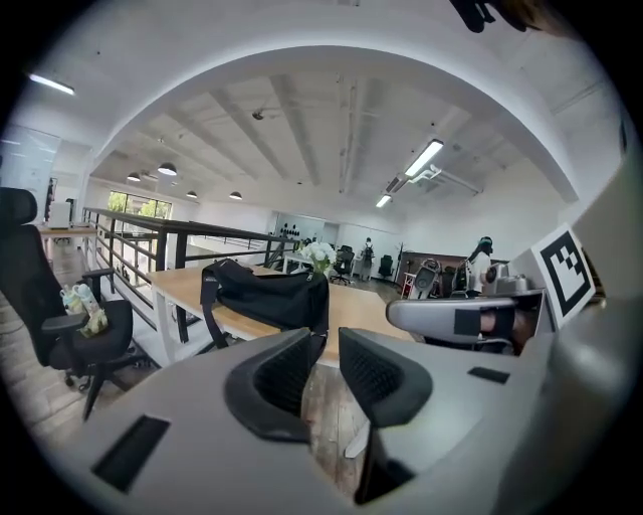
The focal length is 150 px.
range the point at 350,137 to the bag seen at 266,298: 3.4 m
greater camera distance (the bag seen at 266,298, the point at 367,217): the point at 367,217
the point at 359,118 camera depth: 2.0 m
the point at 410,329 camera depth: 0.1 m
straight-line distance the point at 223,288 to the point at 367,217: 5.7 m
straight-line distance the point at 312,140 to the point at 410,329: 4.2 m
